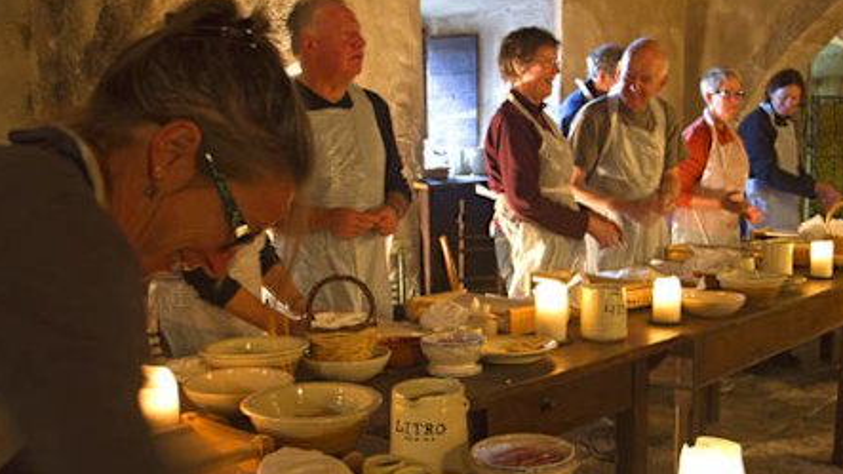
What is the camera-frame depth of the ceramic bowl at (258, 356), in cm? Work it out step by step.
Opposite edges: (203, 349), (303, 355)
Physical size across the view ~ 24.1 cm
Apparent size = sqrt((303 - 203)**2 + (355 - 349)**2) = 100 px
Focal length ~ 940 px
Depth = focal length * physical size / apparent size = 940 * 24.1 / 100 = 226.5 cm
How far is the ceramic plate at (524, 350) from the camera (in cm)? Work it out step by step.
Opposite edges: (481, 350), (557, 348)
Physical size across the view ~ 20.3 cm
Apparent size = sqrt((557 - 481)**2 + (350 - 348)**2) = 76 px
Depth = focal length * physical size / apparent size = 940 * 20.3 / 76 = 251.1 cm
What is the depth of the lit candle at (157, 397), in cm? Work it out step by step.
Opposite edges: (160, 365), (160, 430)
Physical size across the view ~ 12.9 cm
Apparent size = 430 - 365 = 65 px
Depth = focal length * physical size / apparent size = 940 * 12.9 / 65 = 186.6 cm
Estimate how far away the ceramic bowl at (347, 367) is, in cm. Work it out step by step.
Opposite edges: (305, 369), (391, 355)
Physical size across the view ~ 20.7 cm
Apparent size = sqrt((391 - 305)**2 + (369 - 355)**2) = 87 px
Depth = focal length * physical size / apparent size = 940 * 20.7 / 87 = 223.7 cm
